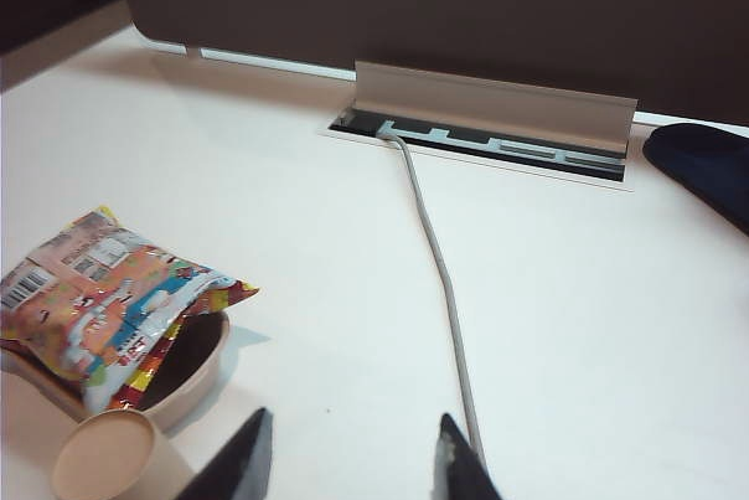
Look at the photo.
Query: Is the paper cup seen at (106, 458) on the left or right of the gripper as seen in the photo?
Result: left
Query: Robot, how far forward along the gripper's pointing direction is the paper cup seen at (106, 458) from your fingertips? Roughly is fine.
Result: 5 in
Query: State the up/down offset of the paper cup seen at (106, 458) from the gripper's pointing line in the tool frame. Roughly is fine.
Result: 7 in down
